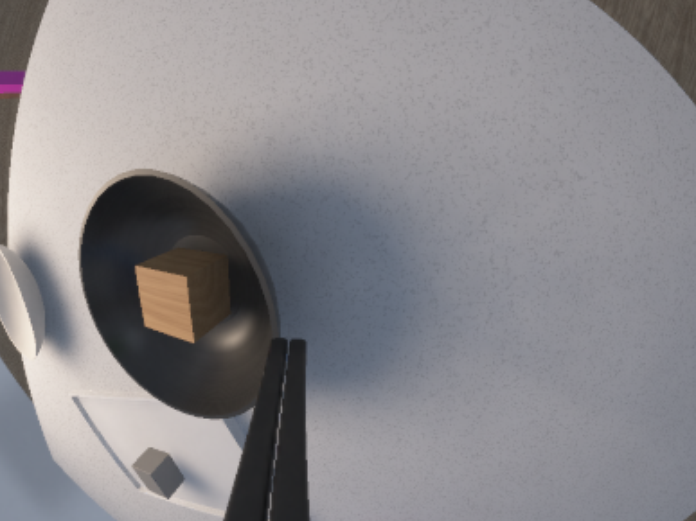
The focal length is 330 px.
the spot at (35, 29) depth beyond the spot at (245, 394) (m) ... 0.933
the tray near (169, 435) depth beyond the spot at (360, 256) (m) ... 0.099
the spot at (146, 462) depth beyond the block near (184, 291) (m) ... 0.115
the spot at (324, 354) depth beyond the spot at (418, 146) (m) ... 0.047
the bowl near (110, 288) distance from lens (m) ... 0.189
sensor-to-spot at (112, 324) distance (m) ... 0.189
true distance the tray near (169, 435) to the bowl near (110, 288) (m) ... 0.186
